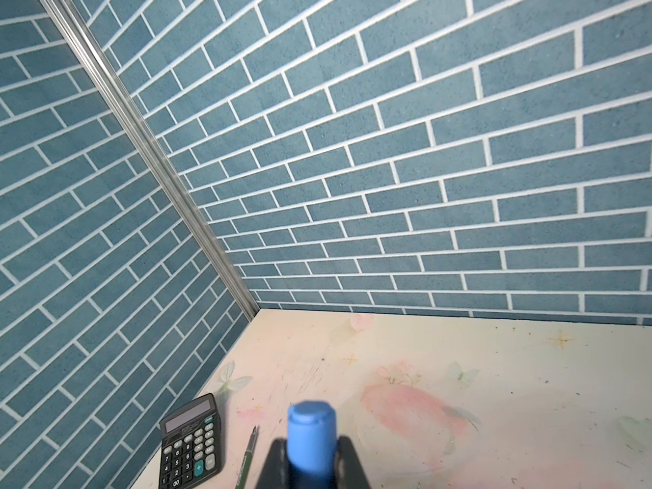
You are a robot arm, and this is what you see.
- In the wrist-mounted camera's frame, is an up or a down shift needed to point at the blue pen cap at (310, 444)?
- Up
